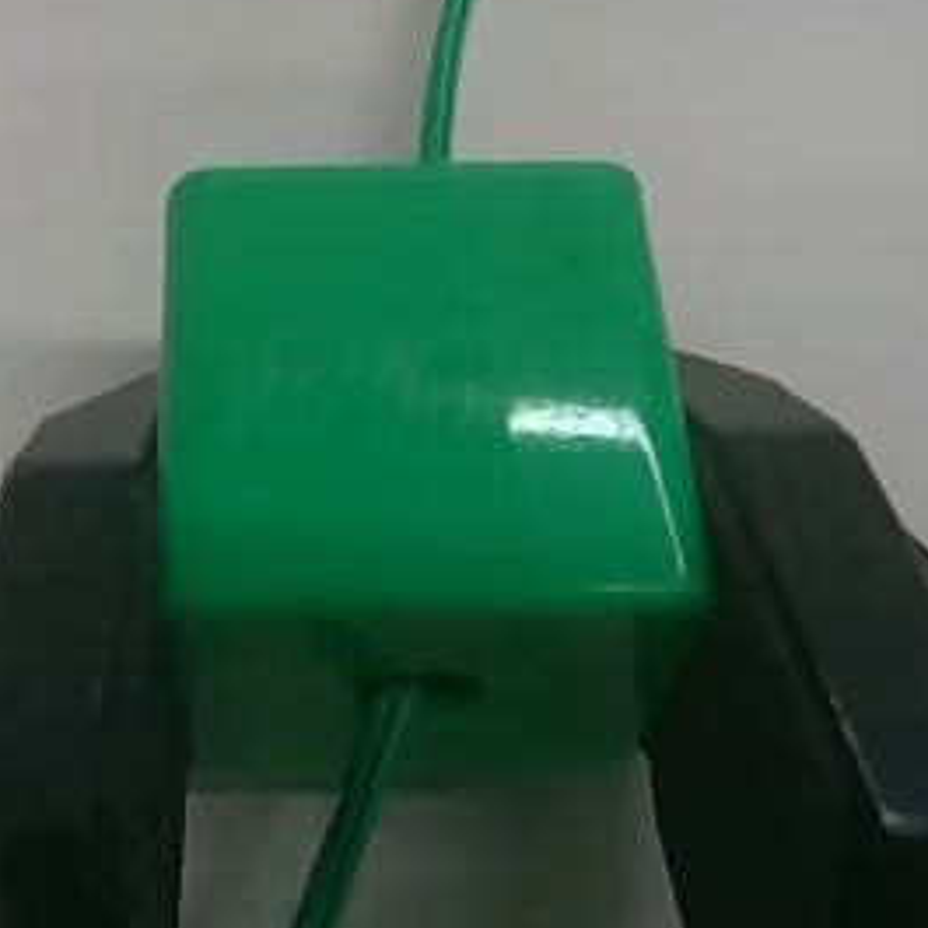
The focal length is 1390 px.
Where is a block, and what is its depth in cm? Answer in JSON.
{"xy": [421, 407], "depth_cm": 7.3}
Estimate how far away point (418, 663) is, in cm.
7.4
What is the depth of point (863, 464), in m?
0.073
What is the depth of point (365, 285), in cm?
7.8
